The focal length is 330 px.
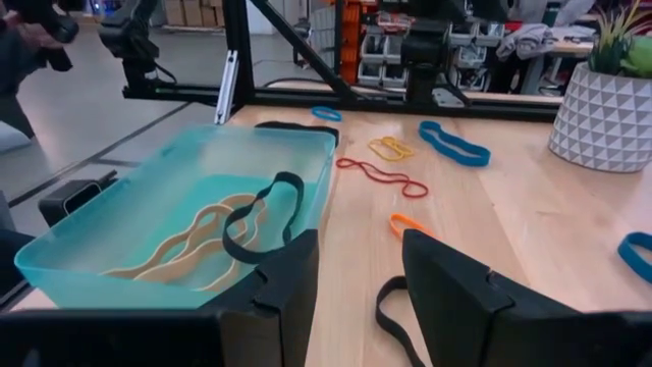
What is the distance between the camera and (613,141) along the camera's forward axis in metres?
0.44

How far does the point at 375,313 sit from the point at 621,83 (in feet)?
1.40

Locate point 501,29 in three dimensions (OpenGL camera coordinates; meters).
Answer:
(1.003, 0.900, -1.887)

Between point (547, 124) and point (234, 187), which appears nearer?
point (234, 187)

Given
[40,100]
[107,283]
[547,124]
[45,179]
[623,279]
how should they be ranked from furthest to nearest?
[40,100] > [45,179] > [547,124] > [623,279] > [107,283]

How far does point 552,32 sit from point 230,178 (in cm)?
246.9

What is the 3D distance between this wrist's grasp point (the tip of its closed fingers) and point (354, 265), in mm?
204

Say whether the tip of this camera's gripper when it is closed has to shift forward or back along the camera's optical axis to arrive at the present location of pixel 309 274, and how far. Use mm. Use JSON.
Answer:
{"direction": "back", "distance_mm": 26}

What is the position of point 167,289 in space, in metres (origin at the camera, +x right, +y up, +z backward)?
(-0.096, -0.062, -0.198)

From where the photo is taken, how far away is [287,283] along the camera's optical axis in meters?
0.07

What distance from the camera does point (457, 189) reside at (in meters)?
0.42

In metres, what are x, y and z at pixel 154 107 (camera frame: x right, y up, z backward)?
(-1.638, 0.737, -3.108)

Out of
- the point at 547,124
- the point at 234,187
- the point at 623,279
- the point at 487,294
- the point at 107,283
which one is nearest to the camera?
the point at 487,294

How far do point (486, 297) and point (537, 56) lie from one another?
2.47m

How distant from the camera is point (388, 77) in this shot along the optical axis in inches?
85.69

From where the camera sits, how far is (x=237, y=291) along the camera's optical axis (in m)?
0.07

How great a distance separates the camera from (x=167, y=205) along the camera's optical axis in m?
0.37

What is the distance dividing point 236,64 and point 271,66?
3284mm

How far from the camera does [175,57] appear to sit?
13.440 ft

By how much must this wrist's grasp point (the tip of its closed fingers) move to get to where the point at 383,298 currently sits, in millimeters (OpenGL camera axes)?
(35, -74, -162)

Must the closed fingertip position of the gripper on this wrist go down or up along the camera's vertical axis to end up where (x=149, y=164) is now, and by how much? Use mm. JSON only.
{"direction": "up", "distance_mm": 40}

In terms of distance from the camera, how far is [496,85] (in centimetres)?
216.0

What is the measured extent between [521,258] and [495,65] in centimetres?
209.4

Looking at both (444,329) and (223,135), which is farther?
(223,135)

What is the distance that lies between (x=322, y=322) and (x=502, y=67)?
2286mm

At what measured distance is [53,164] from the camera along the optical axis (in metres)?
2.13

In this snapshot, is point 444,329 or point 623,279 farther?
point 623,279
